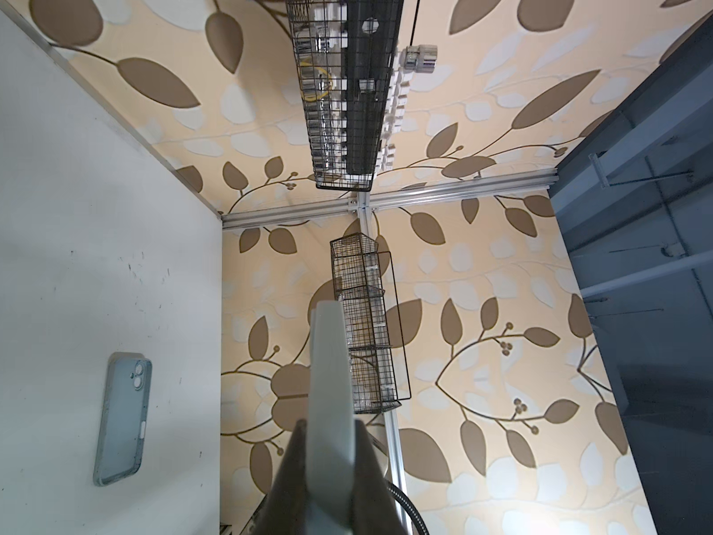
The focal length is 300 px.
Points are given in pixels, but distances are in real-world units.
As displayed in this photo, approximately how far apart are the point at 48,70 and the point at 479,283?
2.960 feet

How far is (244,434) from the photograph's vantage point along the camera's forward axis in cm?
73.0

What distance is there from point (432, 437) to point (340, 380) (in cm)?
75.9

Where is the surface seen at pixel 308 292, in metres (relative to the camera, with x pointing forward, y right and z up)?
(0.830, -0.139, -0.066)

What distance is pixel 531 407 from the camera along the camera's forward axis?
742mm

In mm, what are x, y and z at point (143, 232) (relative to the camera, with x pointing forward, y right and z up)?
(484, -370, 57)

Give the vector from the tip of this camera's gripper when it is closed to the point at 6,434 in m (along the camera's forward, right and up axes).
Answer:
(0.163, -0.332, -0.101)

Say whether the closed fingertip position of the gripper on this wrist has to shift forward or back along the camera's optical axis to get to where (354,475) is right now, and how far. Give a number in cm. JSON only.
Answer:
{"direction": "back", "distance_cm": 2.5}

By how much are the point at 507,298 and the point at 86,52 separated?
948 mm

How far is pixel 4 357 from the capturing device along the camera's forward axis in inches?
10.34

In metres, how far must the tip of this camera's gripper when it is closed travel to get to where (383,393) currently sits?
0.650

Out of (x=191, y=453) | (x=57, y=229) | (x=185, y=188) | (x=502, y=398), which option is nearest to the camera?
(x=57, y=229)

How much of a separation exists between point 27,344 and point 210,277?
1.382 feet

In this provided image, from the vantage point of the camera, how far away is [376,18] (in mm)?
257

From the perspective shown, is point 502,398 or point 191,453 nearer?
point 191,453

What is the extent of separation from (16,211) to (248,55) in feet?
1.136

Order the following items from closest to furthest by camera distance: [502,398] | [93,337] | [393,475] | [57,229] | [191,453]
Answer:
[57,229] < [93,337] < [191,453] < [393,475] < [502,398]

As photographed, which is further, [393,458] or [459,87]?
[393,458]

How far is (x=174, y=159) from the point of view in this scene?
1.975ft

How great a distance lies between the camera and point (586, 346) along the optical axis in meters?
0.779

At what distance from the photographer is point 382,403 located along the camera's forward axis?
2.224ft

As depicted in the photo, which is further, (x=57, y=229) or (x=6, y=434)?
(x=57, y=229)

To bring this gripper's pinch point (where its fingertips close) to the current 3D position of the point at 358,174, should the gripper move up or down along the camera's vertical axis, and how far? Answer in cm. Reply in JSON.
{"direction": "up", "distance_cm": 18.0}

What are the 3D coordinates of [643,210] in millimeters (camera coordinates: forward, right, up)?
(2698, 2358, 440)

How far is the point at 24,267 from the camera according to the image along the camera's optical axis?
0.952ft

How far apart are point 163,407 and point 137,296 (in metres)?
0.187

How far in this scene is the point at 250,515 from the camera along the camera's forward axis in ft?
2.250
